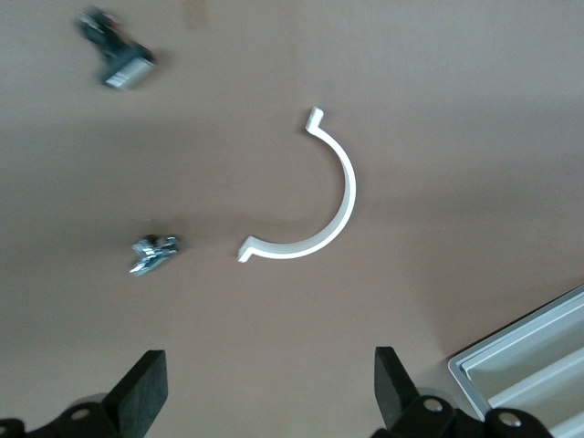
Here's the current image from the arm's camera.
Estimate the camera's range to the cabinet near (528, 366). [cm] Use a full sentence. The cabinet near (528, 366) lies at roughly 50.0 cm from the camera.
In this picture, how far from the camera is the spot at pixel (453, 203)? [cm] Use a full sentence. Judging by eye, the spot at pixel (453, 203) is 44.3 cm from the camera.
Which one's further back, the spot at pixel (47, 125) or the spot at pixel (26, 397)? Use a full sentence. Of the spot at pixel (47, 125) and the spot at pixel (26, 397), the one with the larger depth is the spot at pixel (26, 397).
